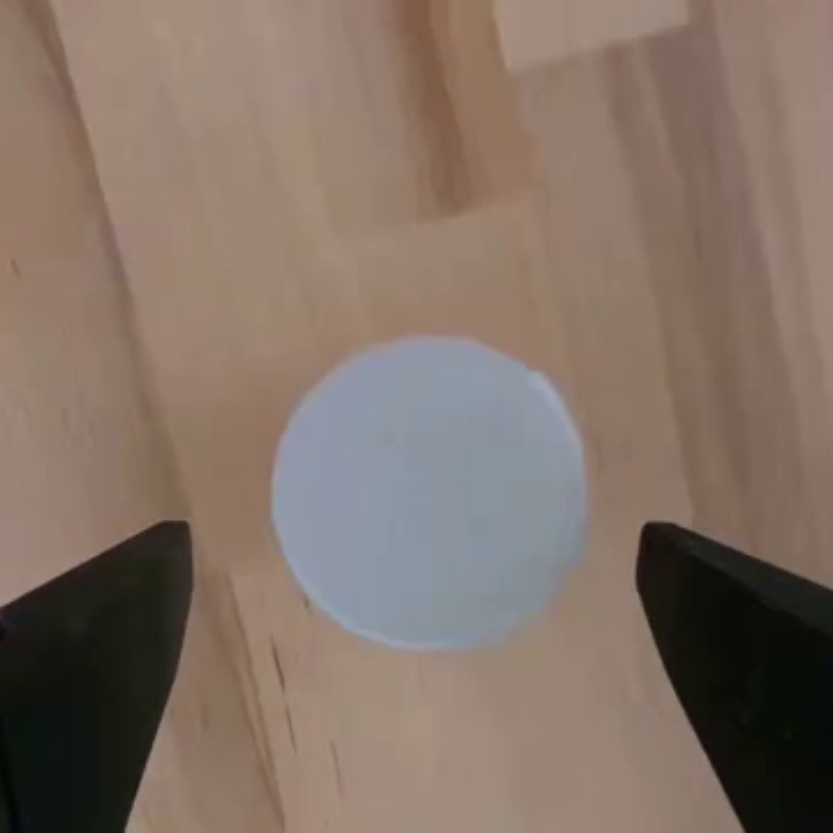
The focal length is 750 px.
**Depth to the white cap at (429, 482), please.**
0.105 m from the camera.

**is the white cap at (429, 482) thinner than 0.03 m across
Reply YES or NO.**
NO

